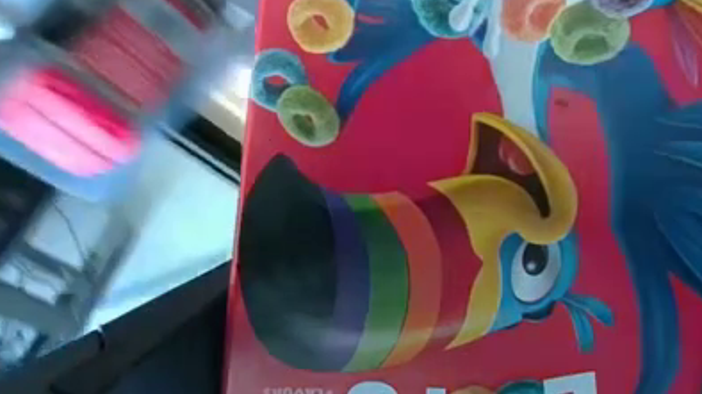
Q: Is the gap between the fingertips and the red cereal box at [514, 193] smaller than 2 cm?
[A] No
[B] Yes
A: [A]
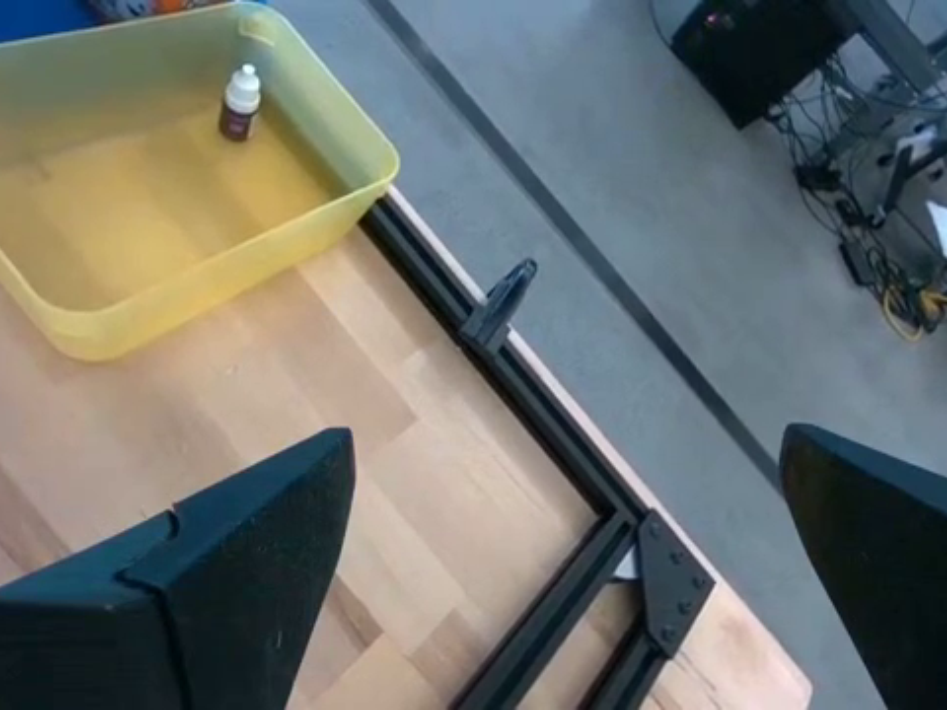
Q: Is the gap between the fingertips and the small bottle at [243, 103] smaller than 20 cm?
[A] Yes
[B] No
A: [B]
